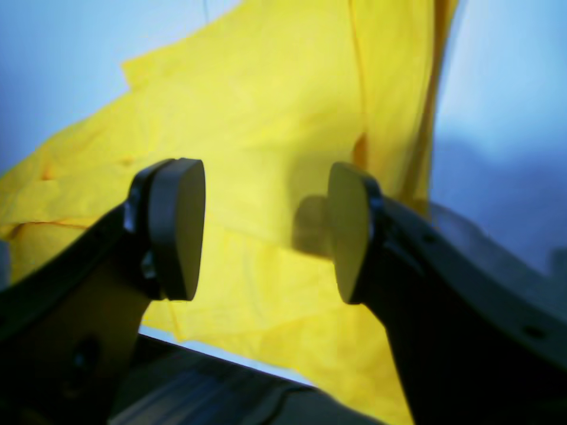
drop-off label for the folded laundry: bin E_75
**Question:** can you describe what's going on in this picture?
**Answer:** two dark gripper fingers reach in from the bottom of the view over a bright yellow cloth. the cloth is spread over a pale bluish surface, and something dark and blurry sits near the bottom edge.

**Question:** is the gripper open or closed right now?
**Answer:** it's open, with a clear gap between the two fingers.

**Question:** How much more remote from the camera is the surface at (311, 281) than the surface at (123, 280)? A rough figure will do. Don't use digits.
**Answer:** Fourteen centimetres

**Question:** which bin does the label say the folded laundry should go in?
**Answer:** it should go in bin E_75.

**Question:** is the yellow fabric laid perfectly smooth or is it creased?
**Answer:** it's creased, with some visible folds and wrinkles.

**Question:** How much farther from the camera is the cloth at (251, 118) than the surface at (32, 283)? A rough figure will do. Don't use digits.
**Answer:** Sixteen centimetres

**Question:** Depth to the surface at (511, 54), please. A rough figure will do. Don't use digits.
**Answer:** Fifteen centimetres

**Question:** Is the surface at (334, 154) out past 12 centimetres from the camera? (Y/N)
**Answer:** Y

